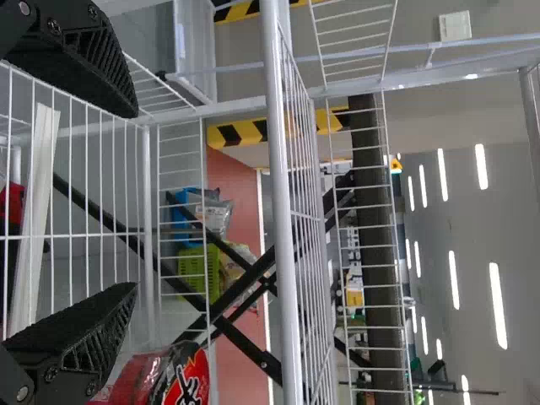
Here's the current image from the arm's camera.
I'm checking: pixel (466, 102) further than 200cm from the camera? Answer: no
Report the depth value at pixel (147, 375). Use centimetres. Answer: From the viewpoint of this photo, pixel (147, 375) is 32.7cm away.
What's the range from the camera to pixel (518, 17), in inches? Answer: In camera coordinates, pixel (518, 17) has a depth of 50.8in.
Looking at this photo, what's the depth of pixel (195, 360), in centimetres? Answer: Pixel (195, 360) lies at roughly 40.2cm from the camera.
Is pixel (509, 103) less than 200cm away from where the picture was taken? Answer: yes
